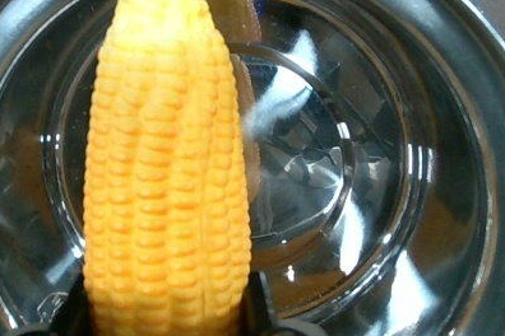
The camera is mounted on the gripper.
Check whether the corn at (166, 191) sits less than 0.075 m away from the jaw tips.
Yes.
